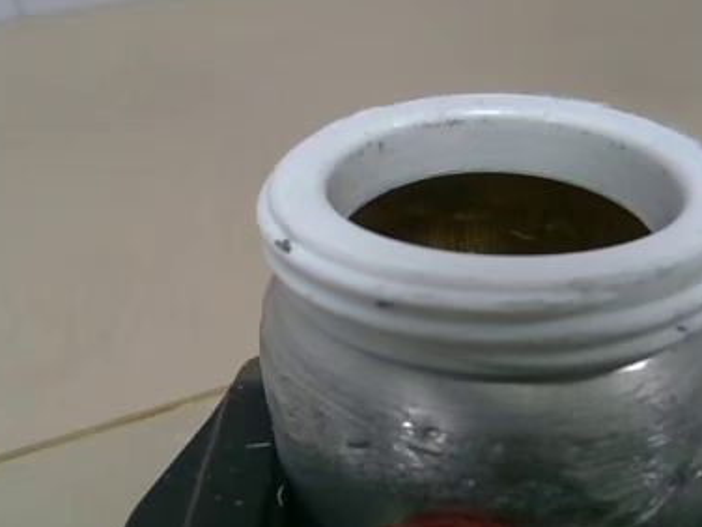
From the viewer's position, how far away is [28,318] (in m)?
0.250

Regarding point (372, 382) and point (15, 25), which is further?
point (15, 25)

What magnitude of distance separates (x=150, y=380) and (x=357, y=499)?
0.171m

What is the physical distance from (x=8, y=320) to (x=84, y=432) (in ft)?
0.212

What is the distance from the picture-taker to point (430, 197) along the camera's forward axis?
0.240ft

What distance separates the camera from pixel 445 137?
0.070 metres

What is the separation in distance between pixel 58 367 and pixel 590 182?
0.652ft

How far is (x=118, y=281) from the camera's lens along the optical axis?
0.263m

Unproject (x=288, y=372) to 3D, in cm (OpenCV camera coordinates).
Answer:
(-0.5, 0.9, 6.1)

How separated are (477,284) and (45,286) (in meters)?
0.243

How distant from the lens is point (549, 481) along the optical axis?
0.175 feet

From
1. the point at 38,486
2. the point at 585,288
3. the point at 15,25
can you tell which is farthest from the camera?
the point at 15,25

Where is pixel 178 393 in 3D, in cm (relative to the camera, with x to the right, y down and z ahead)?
(-4.9, 3.8, 21.3)

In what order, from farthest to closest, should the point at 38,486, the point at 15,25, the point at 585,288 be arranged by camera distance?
the point at 15,25, the point at 38,486, the point at 585,288

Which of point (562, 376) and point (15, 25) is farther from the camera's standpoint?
point (15, 25)

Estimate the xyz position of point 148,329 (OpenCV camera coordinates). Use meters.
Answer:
(-0.065, 0.022, 0.239)

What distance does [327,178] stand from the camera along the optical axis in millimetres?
65

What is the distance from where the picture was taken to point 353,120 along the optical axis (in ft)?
0.233

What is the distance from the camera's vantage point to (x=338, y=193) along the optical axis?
67 millimetres

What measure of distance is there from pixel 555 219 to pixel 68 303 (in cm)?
21.7

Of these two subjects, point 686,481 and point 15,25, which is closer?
point 686,481

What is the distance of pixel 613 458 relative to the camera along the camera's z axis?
5.4cm
